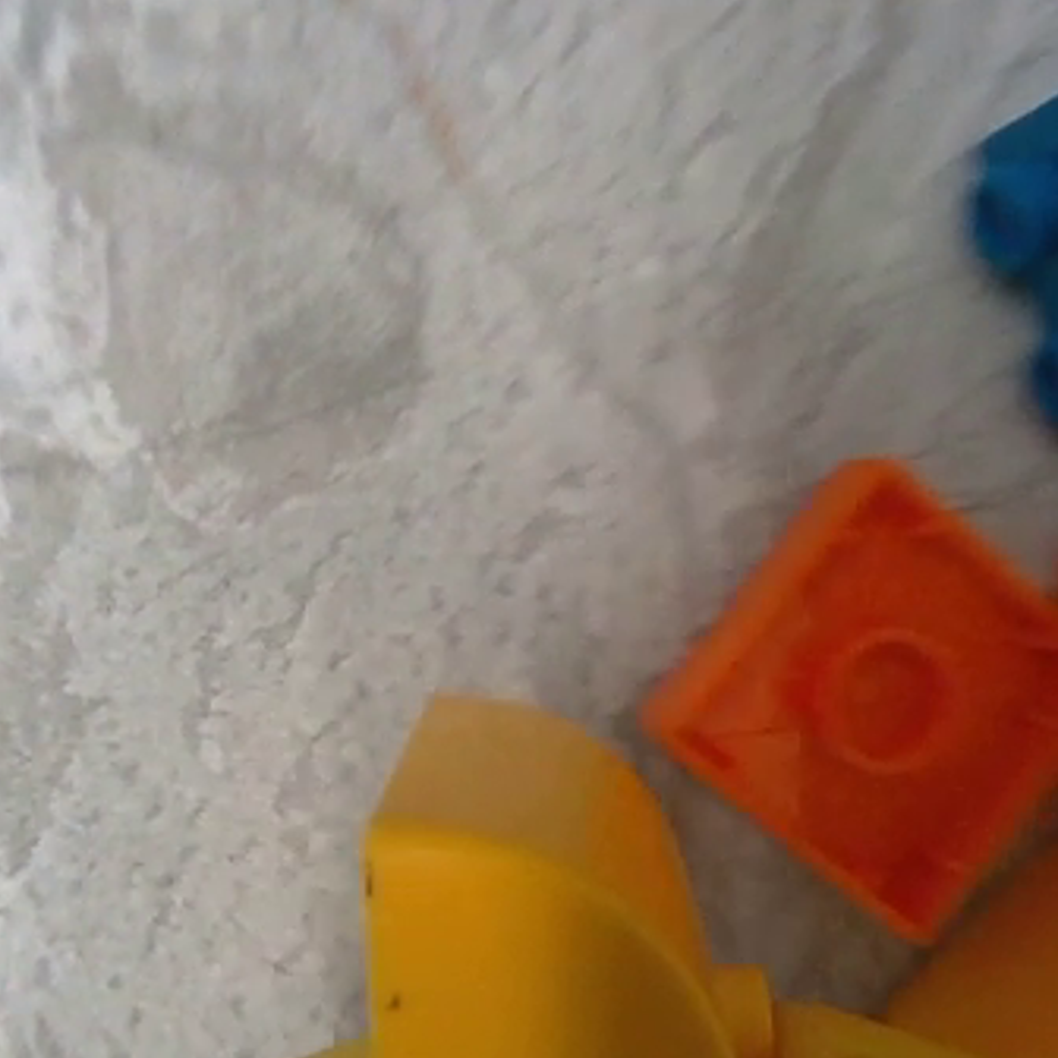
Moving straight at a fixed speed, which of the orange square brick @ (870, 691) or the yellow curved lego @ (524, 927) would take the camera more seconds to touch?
the orange square brick
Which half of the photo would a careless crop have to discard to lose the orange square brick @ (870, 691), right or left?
right
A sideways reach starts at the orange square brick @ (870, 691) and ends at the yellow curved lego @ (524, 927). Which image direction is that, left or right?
left
